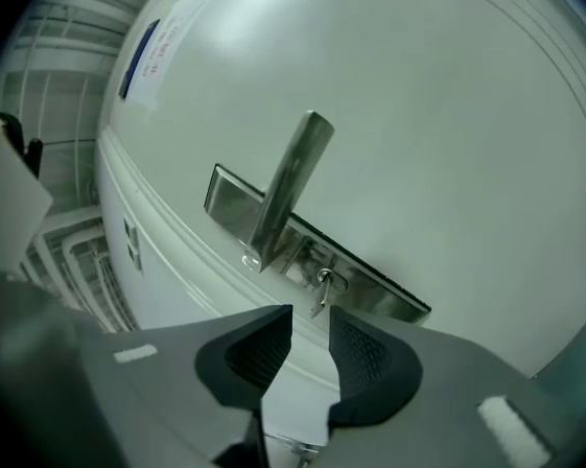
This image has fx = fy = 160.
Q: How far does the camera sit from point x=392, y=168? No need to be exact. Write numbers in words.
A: Twelve centimetres
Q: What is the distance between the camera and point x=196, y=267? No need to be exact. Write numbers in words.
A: Twenty-five centimetres
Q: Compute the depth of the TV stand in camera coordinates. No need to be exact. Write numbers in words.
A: TV stand not visible
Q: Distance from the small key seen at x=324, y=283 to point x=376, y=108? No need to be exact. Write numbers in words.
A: Nineteen centimetres
